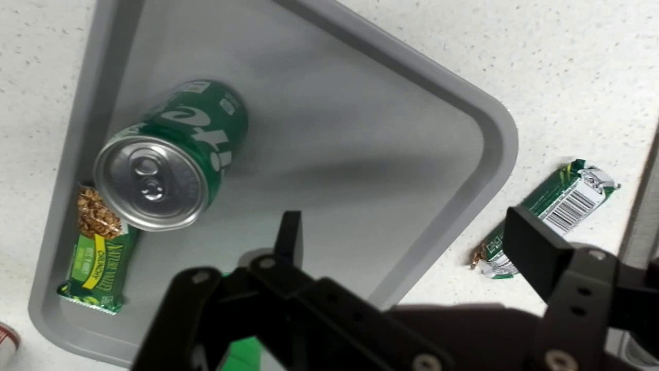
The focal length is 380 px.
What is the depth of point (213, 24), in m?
0.25
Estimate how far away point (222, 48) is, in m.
0.25
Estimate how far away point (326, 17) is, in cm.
23.2
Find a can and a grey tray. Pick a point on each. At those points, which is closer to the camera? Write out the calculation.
Can: pixel (161, 164), depth ≈ 17.9 cm
Grey tray: pixel (381, 150), depth ≈ 29.4 cm
Depths: 17.9 < 29.4
Closer to the camera: can
